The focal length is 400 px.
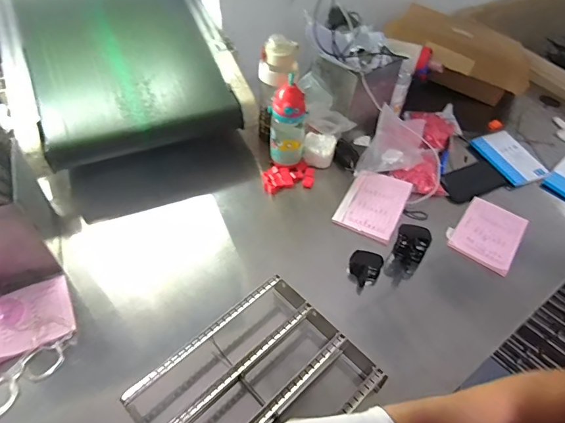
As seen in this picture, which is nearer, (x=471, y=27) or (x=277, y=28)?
(x=277, y=28)

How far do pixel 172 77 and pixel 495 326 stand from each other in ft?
4.314

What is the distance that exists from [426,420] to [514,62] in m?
1.217

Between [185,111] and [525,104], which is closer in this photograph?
[185,111]

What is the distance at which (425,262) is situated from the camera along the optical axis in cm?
146.1

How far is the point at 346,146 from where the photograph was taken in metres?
0.997

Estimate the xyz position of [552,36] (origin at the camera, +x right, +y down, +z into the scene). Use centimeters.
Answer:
(131.4, -85.2, 195.8)

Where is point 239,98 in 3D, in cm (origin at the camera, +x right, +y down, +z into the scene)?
(-9.8, -26.2, 93.8)

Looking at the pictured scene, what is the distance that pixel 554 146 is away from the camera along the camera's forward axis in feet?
3.572

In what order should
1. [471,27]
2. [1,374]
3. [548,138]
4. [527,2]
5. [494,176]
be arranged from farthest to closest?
[527,2] > [471,27] > [548,138] > [494,176] > [1,374]

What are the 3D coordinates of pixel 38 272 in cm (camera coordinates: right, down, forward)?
(-45.6, 11.5, 76.2)

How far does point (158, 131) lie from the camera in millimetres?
893

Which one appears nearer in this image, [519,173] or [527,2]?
[519,173]

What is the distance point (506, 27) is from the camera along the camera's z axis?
197.3 centimetres

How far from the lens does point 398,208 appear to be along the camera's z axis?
885 mm

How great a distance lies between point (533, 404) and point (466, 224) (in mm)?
568

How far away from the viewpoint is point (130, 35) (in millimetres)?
953

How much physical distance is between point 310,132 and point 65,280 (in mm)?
618

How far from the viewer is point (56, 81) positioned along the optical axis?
0.878 m

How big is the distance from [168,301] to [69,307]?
18.2 centimetres

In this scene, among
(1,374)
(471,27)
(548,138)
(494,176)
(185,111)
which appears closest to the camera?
(1,374)

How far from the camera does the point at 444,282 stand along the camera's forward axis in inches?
57.29

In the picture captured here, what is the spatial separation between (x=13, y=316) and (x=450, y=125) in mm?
1080
